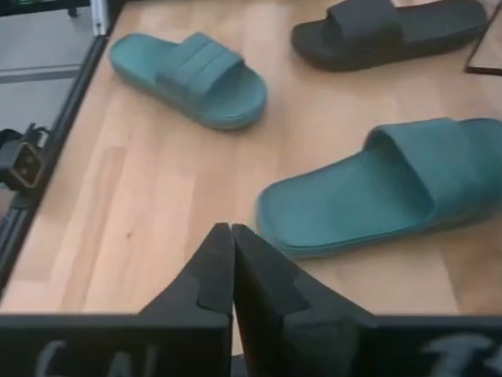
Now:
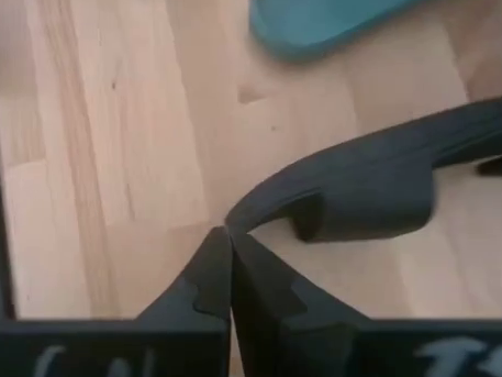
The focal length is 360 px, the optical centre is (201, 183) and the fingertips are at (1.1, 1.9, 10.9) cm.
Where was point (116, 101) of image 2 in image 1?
[125, 250]
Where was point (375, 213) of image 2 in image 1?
out of view
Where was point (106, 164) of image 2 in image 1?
[93, 302]
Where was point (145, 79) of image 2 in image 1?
[156, 237]
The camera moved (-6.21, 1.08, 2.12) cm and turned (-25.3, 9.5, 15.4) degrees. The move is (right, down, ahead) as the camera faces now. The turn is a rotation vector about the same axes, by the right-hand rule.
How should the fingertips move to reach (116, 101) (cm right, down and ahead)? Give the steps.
Match in image 1: (125, 250)
Lens distortion: small
With the camera's turn undone = (125, 250) rotated by (25.3, -9.5, -15.4) degrees = (59, 117)
Parallax in x = 59 − 116 = -57 px
Pixels from centre = 59 − 201 = -142 px
Depth = (focal length × move right − pixels from centre × move ahead) ÷ parallax = (360 × (-6.21) − (-142) × 2.12) ÷ (-57) = (-2235.6 − (-301.04)) ÷ (-57) = -1934.56 ÷ (-57) = 33.9 cm
Right of the camera = (x − centre x) × depth ÷ focal length = (116 − 201) × 33.9 ÷ 360 = -8.0 cm
Down from the camera = (y − centre y) × depth ÷ focal length = (101 − 183) × 33.9 ÷ 360 = -7.7 cm
From the fingertips = (right, down, depth) − fingertips = (-8.0, -7.7, 33.9) − (1.1, 1.9, 10.9) = (-9.1, -9.6, 23.0) cm
Would the fingertips close on that exact spot? no
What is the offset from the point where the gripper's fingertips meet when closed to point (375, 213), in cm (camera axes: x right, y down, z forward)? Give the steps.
Match in image 1: out of view, so can't triangulate
Estimated depth ≈ 21.1 cm
Right of the camera = (x − centre x) × depth ÷ focal length = (375 − 201) × 21.1 ÷ 360 = 10.2 cm
Down from the camera = (y − centre y) × depth ÷ focal length = (213 − 183) × 21.1 ÷ 360 = 1.8 cm
From the fingertips = (right, down, depth) − fingertips = (10.2, 1.8, 21.1) − (1.1, 1.9, 10.9) = (9.1, -0.1, 10.2) cm
Would the fingertips close on that exact spot? no
